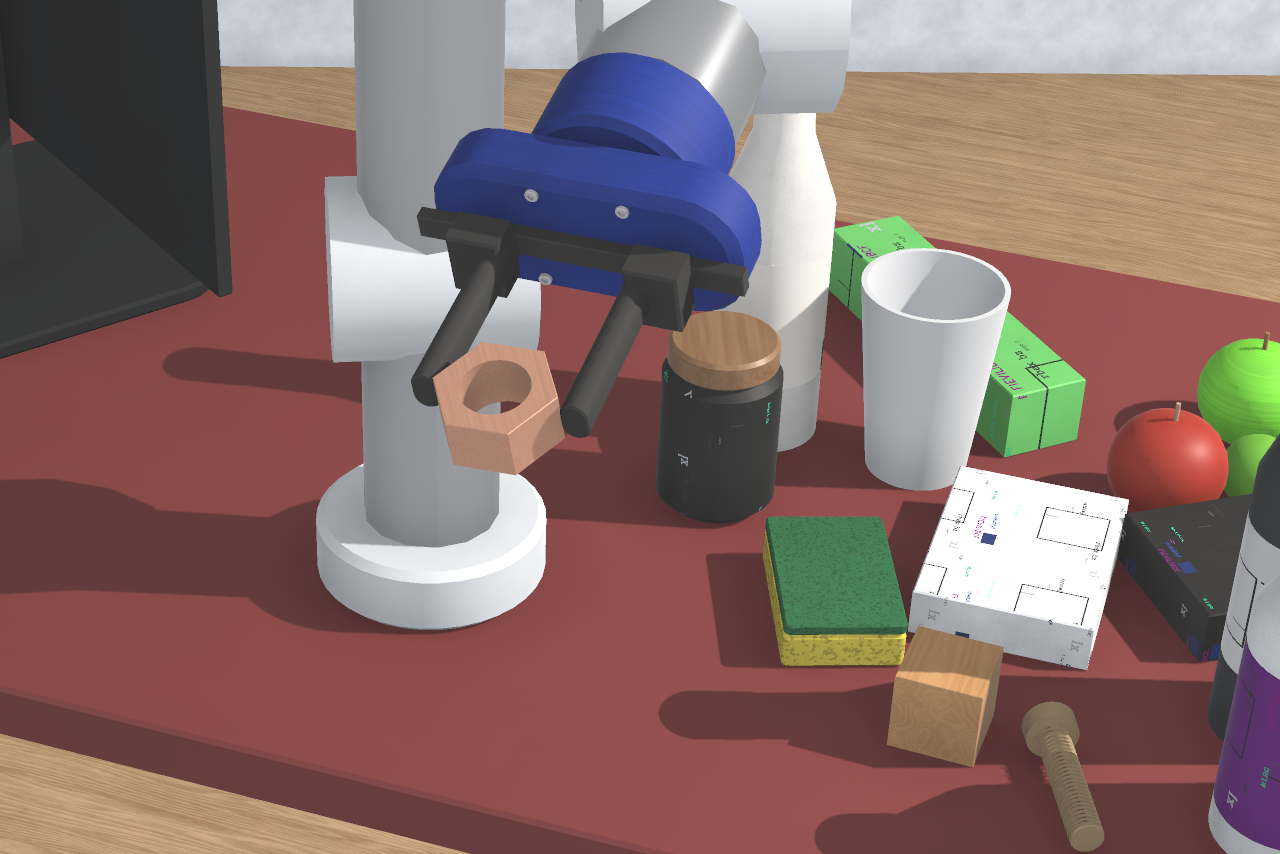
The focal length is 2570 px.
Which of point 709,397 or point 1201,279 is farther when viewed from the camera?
point 1201,279

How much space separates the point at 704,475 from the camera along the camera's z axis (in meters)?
1.303

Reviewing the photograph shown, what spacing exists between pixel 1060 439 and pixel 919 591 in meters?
0.198

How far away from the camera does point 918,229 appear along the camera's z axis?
131.72 inches

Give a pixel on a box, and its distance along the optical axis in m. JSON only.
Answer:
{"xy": [1020, 566], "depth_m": 1.261}

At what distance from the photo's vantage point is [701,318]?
4.293 feet

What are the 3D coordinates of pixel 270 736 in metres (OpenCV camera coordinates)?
(-0.168, 0.141, 1.170)

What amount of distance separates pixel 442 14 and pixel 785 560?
334mm

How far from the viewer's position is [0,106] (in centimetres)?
145.0

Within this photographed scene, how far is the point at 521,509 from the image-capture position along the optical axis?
4.160ft

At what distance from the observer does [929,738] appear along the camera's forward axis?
3.844ft

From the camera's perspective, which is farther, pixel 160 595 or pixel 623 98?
pixel 160 595

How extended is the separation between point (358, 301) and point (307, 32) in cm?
257.8

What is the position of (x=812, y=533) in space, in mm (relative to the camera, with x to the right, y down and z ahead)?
(86, 53, 1277)

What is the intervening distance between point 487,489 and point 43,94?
0.372 meters

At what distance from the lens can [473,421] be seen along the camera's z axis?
84.5 centimetres

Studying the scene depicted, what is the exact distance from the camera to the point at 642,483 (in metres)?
1.353

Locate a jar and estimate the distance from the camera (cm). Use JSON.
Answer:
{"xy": [719, 417], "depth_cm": 128.3}

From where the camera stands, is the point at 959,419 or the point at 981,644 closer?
the point at 981,644
